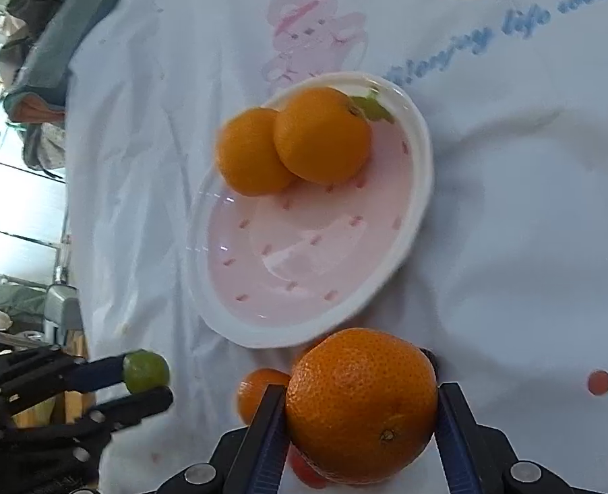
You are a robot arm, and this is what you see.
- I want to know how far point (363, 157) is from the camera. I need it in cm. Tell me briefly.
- From the viewpoint of this photo, point (363, 157) is 24.8 cm away.
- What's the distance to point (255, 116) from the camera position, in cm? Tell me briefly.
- The distance from the camera to point (255, 116) is 27.6 cm.
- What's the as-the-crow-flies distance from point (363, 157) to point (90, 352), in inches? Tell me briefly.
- The actual distance between point (363, 157) and point (90, 352) is close to 15.2 in.
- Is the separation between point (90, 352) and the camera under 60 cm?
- Yes
